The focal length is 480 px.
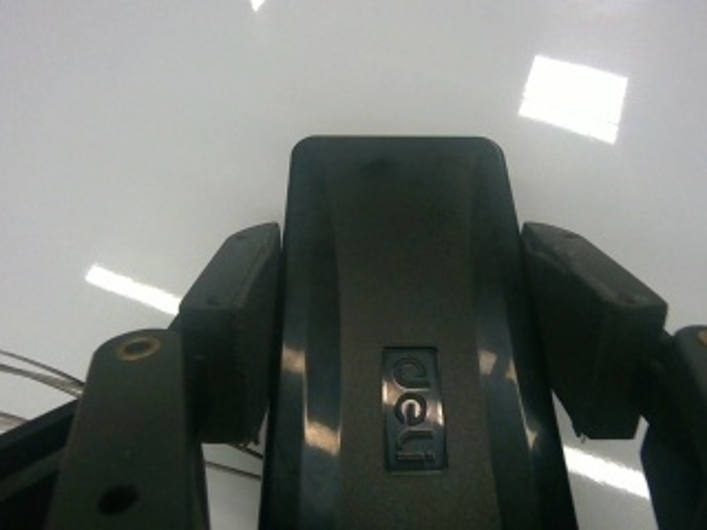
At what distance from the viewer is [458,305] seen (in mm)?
82

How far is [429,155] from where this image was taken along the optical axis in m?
0.097

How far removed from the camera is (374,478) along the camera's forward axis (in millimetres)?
69

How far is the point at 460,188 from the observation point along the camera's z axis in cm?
9.4

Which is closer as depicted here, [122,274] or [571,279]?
[571,279]

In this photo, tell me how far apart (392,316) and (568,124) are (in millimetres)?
108

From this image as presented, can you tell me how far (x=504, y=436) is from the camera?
7.2 cm

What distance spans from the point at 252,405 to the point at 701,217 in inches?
5.32

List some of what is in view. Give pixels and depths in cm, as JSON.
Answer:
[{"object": "black eraser", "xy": [401, 332], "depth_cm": 8.0}]

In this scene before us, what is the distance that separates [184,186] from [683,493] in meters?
0.130

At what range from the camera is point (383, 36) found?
170 mm

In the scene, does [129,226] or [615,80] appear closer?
[129,226]

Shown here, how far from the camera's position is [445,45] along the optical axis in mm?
169

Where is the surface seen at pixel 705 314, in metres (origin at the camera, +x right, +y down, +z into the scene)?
(0.091, 0.013, 0.121)

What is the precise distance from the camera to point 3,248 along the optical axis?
0.127 meters

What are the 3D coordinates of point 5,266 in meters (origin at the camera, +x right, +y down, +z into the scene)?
(-0.090, 0.000, 0.125)

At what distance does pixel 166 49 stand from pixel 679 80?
177mm

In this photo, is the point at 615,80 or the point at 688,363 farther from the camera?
the point at 615,80
